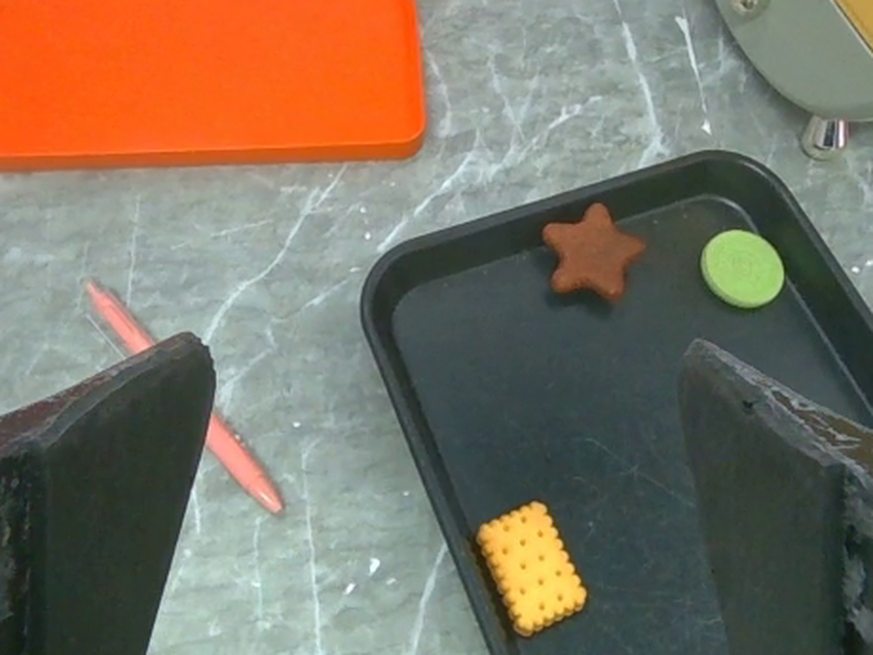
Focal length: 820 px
Would swinging the camera left bring the green round closer to the middle of the image? Answer: no
After spinning the image half a turn, is the green round on the right-hand side? Answer: no
